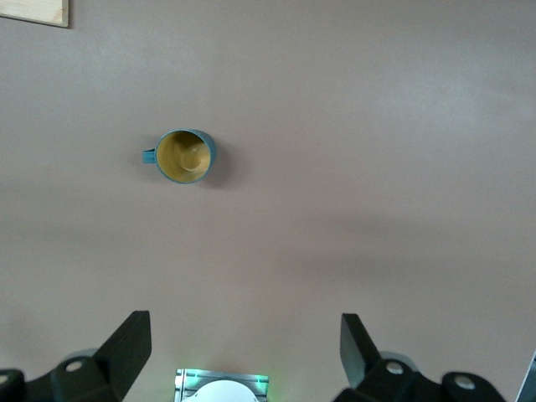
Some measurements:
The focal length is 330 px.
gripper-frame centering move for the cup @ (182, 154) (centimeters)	14 left and 10 up
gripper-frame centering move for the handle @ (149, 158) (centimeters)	17 left and 9 up
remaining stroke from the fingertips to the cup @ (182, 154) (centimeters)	41
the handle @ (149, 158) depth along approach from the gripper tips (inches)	13
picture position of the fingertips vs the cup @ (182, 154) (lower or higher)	lower
